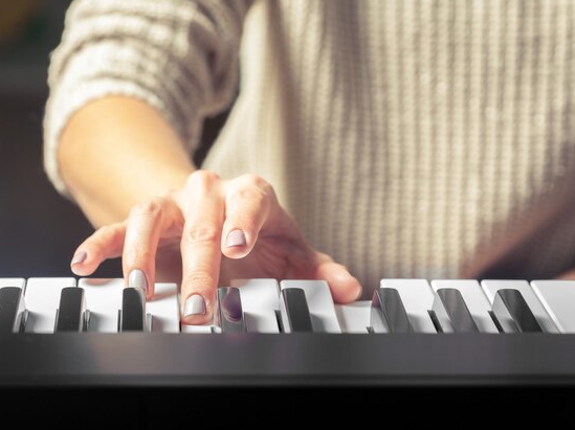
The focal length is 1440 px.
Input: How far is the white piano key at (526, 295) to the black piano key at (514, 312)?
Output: 4.1 centimetres
